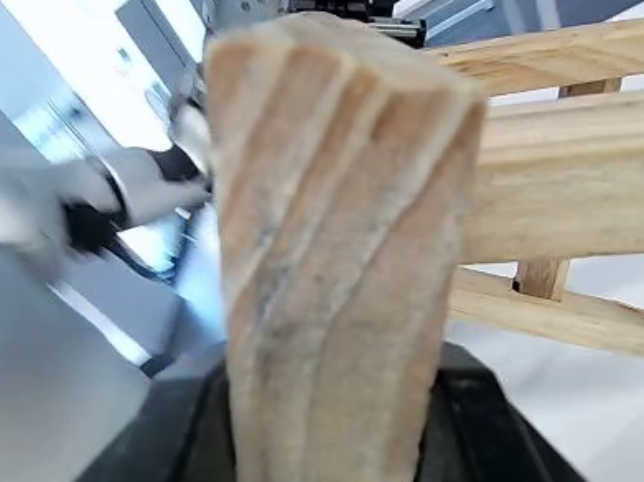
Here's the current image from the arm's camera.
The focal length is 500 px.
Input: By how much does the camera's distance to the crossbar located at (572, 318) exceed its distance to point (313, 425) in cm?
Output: 18.1 cm.
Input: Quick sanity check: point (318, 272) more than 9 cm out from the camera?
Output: No.
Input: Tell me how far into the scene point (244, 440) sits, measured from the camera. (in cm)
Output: 7.4 cm.
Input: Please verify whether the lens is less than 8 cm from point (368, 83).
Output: Yes.
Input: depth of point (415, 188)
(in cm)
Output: 6.5 cm.
